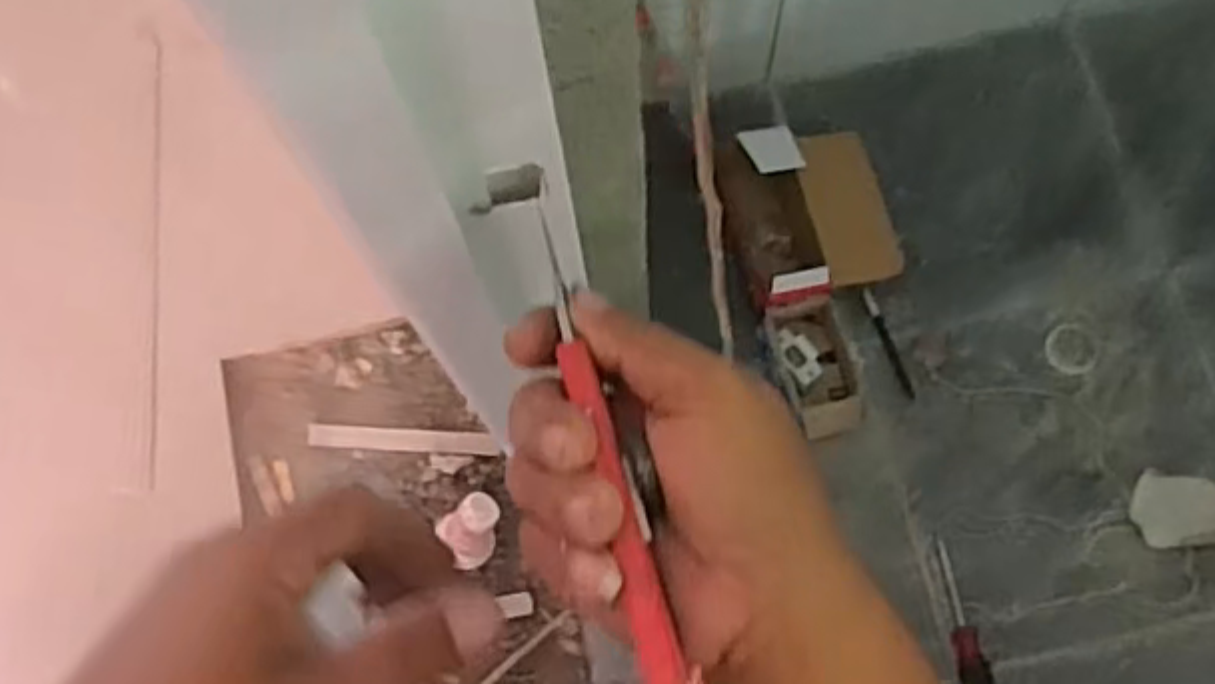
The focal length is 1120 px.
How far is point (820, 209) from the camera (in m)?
1.289
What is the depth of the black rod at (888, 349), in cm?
134.0
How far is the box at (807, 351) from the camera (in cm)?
131.3
